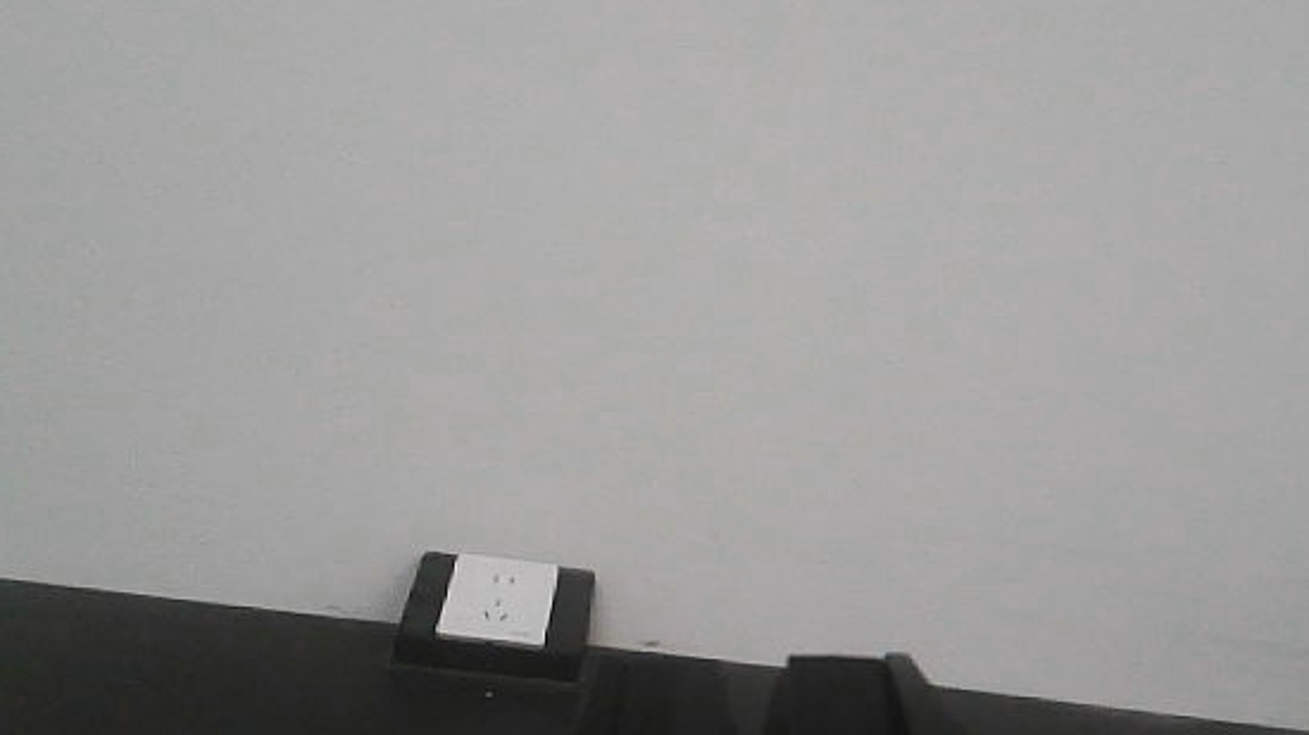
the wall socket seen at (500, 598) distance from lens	98.3 cm
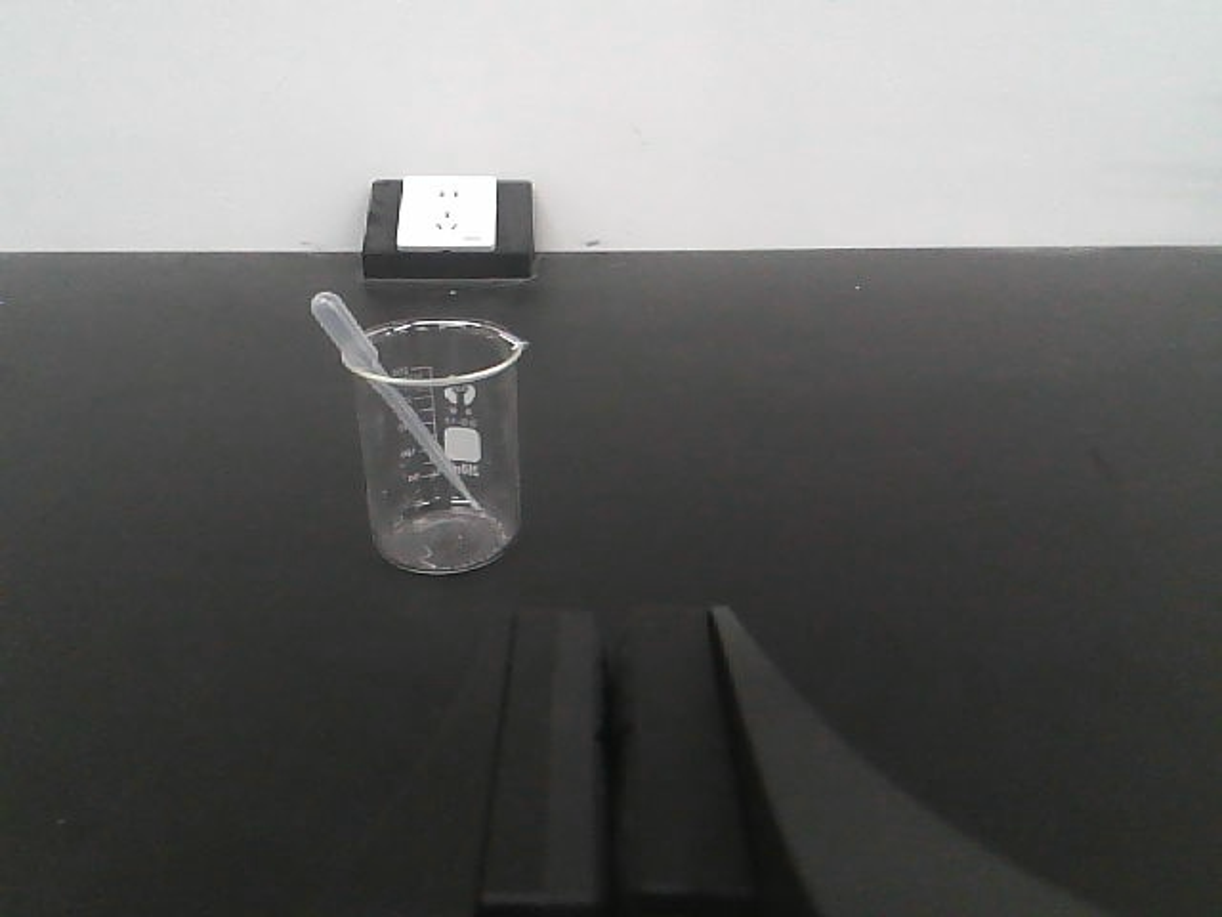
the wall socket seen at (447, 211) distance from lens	85.2 cm
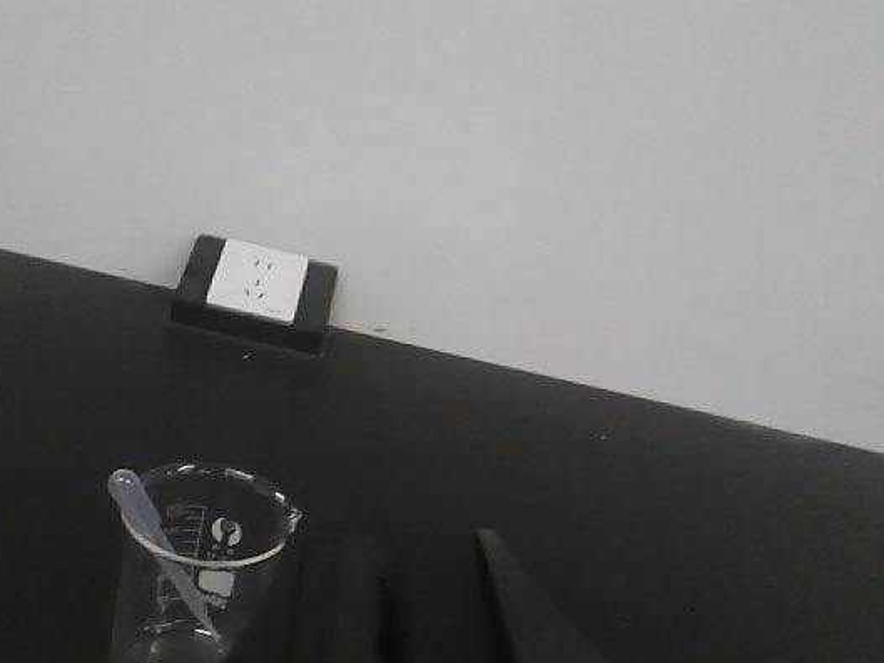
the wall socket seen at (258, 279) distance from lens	82.6 cm
